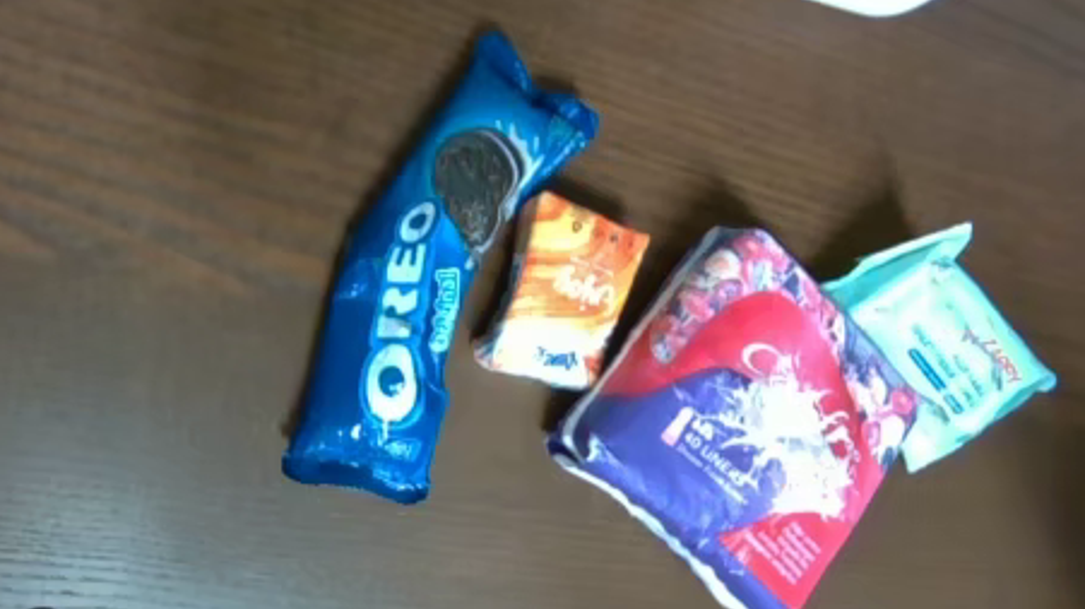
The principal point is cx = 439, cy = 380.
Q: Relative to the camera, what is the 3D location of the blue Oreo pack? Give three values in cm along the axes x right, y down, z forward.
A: 2.8, -9.9, 30.7
